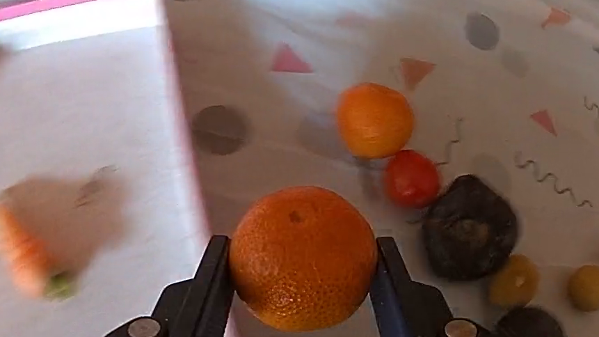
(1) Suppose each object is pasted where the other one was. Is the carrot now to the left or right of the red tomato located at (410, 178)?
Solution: Right.
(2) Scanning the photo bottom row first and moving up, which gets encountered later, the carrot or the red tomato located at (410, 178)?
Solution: The red tomato.
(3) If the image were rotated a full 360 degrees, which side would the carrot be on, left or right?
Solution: Left.
